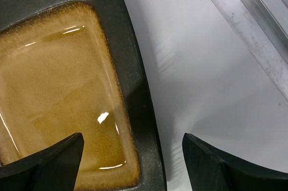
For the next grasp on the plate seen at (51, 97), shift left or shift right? For the plate seen at (51, 97), it's left.
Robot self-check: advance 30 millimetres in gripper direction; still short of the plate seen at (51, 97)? Yes
